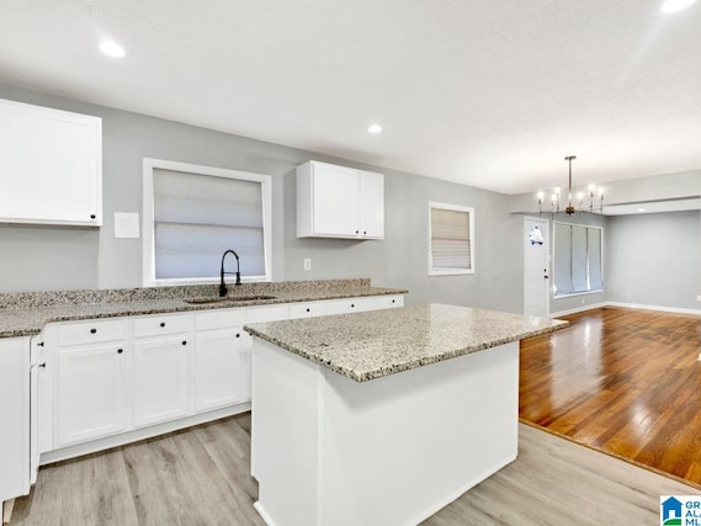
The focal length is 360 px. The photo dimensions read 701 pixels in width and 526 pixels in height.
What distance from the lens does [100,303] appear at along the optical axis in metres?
2.64

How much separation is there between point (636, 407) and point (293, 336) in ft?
10.3

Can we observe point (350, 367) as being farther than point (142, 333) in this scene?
No

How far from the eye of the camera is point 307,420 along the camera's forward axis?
1411mm

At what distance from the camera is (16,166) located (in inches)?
86.4

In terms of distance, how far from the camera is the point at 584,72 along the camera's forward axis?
2.24 meters

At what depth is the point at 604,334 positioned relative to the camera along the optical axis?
5.86 meters

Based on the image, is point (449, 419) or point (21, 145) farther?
point (21, 145)

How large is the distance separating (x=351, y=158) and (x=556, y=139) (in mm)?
2090

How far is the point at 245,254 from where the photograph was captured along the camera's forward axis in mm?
3447

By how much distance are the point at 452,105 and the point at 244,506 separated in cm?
294

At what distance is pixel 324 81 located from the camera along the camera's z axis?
2408 mm

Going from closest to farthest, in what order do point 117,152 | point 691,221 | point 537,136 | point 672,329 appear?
point 117,152
point 537,136
point 672,329
point 691,221

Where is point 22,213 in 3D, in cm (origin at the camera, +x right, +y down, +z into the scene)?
(-207, -31, 222)

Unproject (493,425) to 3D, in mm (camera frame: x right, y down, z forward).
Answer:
(821, 936, 2070)

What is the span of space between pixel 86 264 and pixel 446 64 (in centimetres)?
287

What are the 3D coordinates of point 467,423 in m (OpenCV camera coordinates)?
(0.62, 0.85, 1.91)

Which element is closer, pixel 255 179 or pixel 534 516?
pixel 534 516

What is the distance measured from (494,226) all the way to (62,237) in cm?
577

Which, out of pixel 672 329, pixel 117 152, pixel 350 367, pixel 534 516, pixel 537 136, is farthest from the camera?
pixel 672 329

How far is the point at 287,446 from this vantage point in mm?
1538

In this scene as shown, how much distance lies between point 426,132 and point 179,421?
3.17m

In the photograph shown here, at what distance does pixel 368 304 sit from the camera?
3654 millimetres
